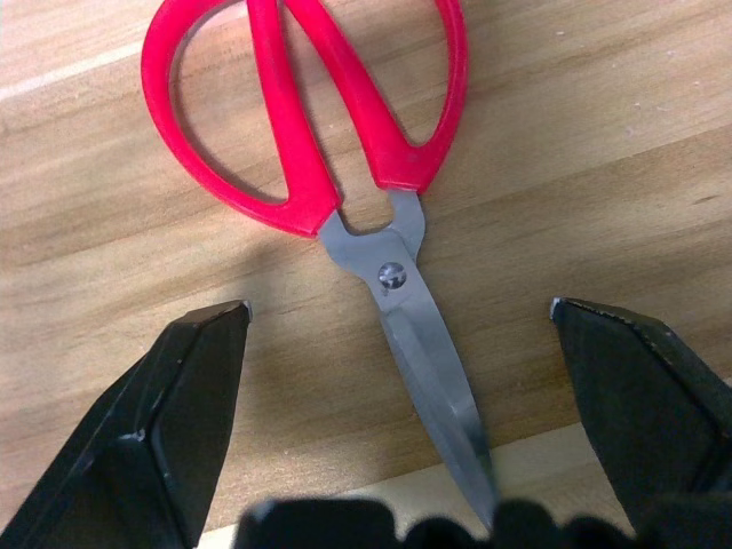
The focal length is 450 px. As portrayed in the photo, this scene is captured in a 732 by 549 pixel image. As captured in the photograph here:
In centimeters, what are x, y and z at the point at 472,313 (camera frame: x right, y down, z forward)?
(2.5, 0.8, 10.6)

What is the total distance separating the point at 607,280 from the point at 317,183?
7.4 centimetres

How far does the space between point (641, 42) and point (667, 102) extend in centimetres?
1.8

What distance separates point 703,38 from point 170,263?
0.15 m

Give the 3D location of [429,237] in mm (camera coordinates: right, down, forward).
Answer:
(15, -10, 111)

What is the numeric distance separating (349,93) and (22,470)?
0.415ft

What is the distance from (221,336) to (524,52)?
0.11m

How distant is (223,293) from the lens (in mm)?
115

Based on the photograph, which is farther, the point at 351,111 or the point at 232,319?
the point at 351,111

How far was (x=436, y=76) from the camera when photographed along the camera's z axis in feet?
0.40

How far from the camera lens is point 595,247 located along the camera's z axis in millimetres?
108

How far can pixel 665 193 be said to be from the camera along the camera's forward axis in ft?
0.36

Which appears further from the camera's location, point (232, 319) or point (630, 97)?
point (630, 97)

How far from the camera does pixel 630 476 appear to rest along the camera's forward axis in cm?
7.8

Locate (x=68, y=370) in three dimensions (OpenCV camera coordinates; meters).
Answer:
(-0.077, 0.024, 0.115)

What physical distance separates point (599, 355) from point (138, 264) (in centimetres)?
11.2

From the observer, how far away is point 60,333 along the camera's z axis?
0.12m

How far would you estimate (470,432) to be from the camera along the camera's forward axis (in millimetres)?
97

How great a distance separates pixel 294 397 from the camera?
0.11 meters

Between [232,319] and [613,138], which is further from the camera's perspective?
[613,138]

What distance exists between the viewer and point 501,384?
102 mm
